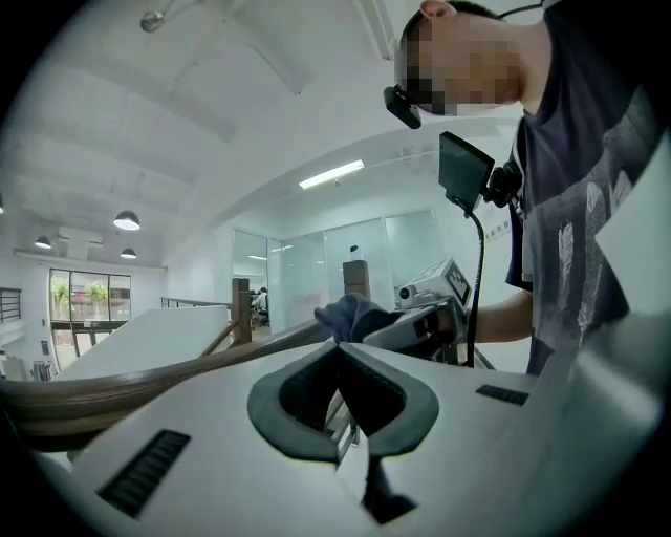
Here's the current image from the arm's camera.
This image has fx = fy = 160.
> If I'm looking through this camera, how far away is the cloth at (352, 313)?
Approximately 171 millimeters.
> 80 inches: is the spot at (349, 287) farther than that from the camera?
no
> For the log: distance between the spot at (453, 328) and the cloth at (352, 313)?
124 millimeters or so.
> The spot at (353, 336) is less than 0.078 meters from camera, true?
no
